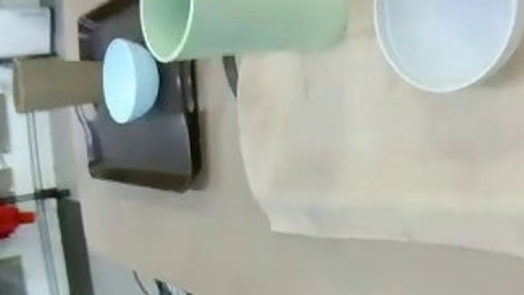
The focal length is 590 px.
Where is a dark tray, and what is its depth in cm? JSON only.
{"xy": [152, 152], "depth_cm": 83.9}
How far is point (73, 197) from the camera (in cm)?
403.5
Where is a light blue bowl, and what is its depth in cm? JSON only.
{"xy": [129, 74], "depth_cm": 73.9}
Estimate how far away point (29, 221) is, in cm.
398.5
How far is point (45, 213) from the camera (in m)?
4.09
